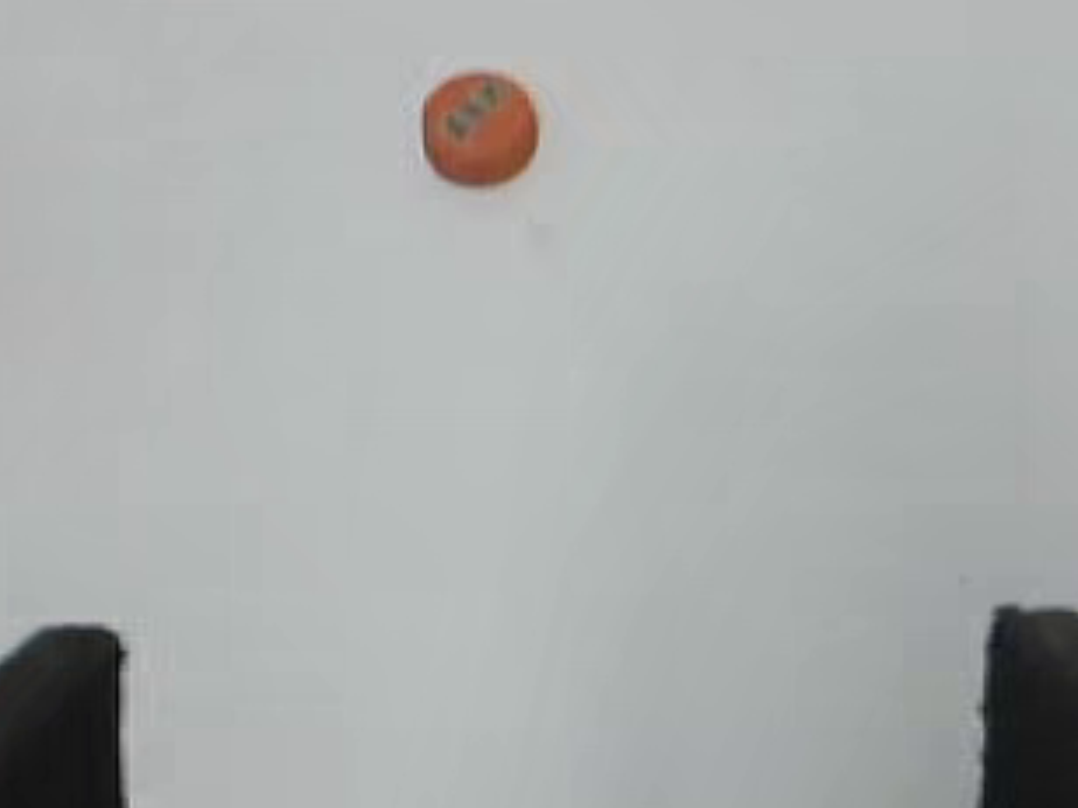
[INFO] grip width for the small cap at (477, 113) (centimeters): 2.7
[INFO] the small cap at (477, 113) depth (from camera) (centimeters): 41.7
